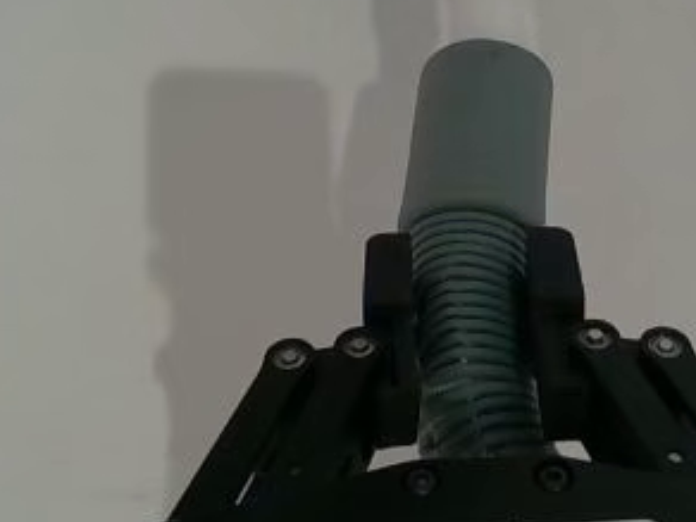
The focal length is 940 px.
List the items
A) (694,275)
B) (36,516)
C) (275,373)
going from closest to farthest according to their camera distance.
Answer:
(275,373) → (36,516) → (694,275)

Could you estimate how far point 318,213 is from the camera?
0.906 feet

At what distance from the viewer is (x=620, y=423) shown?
13.7 cm

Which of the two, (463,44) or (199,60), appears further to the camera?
(199,60)

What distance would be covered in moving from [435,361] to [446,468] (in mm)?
42

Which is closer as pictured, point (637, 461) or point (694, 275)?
point (637, 461)

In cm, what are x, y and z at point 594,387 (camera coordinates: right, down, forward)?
(3.8, 1.9, 14.3)

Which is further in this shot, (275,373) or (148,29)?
(148,29)

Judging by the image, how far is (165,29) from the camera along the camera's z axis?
269mm

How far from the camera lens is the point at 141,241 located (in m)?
0.256

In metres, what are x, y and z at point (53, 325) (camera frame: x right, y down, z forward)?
(-0.073, 0.015, 0.244)

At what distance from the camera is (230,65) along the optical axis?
274 millimetres

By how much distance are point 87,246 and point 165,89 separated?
0.163 feet

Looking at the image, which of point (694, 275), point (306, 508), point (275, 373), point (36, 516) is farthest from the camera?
point (694, 275)

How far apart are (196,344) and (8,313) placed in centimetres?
4.7

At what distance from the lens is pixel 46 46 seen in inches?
10.07

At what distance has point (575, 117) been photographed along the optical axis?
0.322 metres

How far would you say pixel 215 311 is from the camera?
0.259m

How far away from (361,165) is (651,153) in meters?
0.118

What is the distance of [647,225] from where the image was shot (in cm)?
32.6

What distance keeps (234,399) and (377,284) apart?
0.107 m

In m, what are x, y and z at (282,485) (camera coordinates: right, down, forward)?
(-0.008, 0.029, 0.129)
